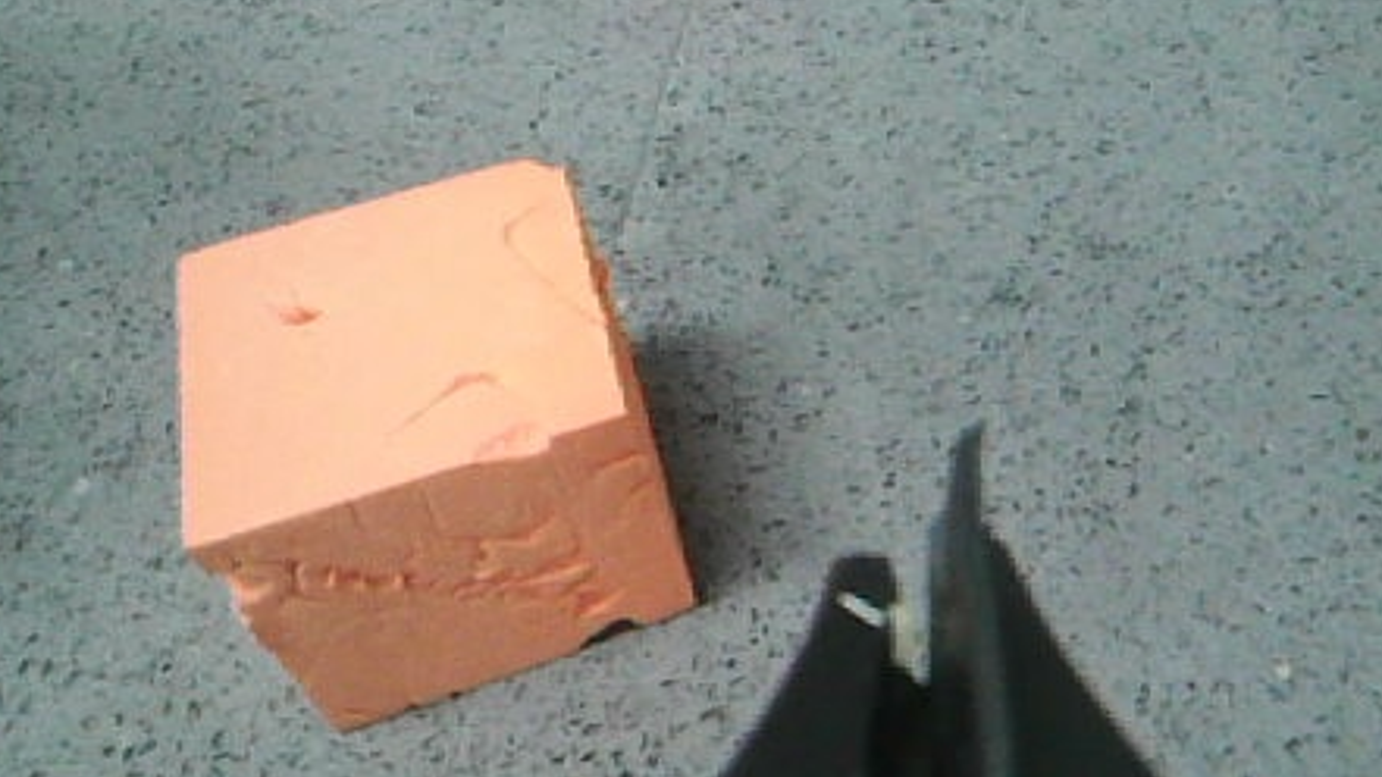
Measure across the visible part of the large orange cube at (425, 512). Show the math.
Real span ~ 8.2 cm
Edges: (340, 212), (475, 685)
Span in pixels = sqrt((475 - 340)**2 + (685 - 212)**2) = 492 px
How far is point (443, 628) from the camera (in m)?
0.248
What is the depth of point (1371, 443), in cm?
28.1
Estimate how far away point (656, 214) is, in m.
0.334
